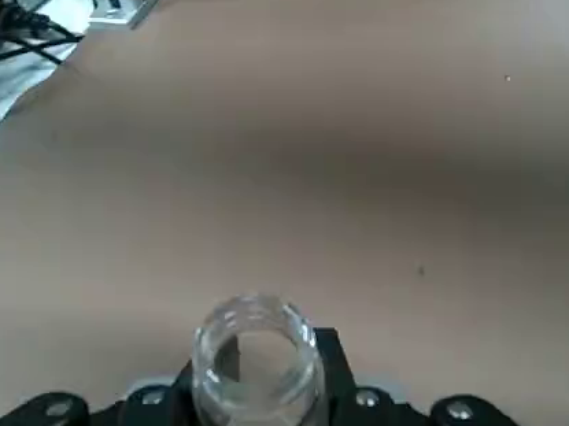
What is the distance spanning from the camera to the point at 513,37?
0.39m

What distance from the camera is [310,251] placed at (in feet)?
0.95

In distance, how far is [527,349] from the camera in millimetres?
243

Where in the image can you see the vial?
(259, 371)

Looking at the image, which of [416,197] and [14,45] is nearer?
[416,197]

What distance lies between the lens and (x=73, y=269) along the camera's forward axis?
0.30 meters

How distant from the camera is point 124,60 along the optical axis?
42.2cm

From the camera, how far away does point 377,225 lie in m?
0.30

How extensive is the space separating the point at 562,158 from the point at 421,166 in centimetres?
8.4

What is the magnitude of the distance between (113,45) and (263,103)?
0.15 meters

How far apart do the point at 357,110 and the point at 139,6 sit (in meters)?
0.23

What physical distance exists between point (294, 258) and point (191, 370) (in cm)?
16.2

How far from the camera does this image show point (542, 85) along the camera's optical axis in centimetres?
35.3

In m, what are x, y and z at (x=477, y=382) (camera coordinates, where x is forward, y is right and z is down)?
(0.236, 0.086, 0.075)

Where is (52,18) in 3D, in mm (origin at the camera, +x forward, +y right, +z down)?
(485, -213, -179)

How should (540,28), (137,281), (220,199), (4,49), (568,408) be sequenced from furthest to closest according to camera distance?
1. (4,49)
2. (540,28)
3. (220,199)
4. (137,281)
5. (568,408)

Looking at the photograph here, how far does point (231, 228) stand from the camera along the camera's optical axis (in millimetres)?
305

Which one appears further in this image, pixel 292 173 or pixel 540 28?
pixel 540 28
